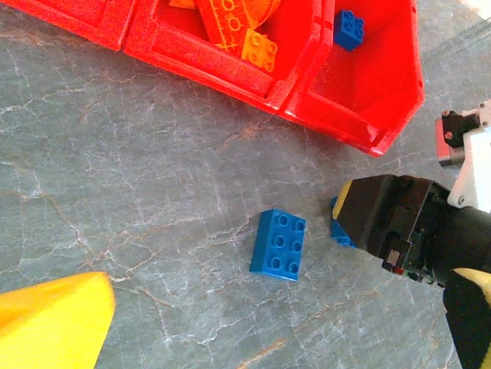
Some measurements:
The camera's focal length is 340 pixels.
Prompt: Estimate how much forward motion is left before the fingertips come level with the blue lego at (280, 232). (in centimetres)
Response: 14.0 centimetres more.

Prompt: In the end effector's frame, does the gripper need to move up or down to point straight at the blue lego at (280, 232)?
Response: Shift down.

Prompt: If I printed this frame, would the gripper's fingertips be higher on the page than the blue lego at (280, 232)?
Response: No.

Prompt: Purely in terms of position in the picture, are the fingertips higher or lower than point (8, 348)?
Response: In the picture, the fingertips appear higher than point (8, 348).

